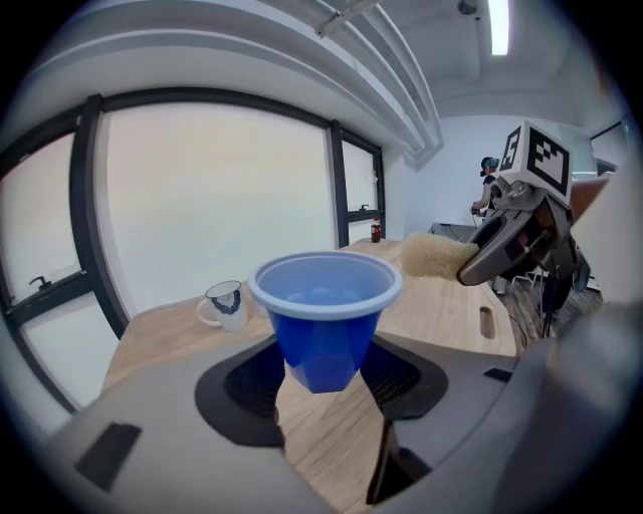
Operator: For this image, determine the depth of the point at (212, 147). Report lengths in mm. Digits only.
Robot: 614
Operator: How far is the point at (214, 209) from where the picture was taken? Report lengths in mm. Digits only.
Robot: 701
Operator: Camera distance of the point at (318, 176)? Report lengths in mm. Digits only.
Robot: 1177
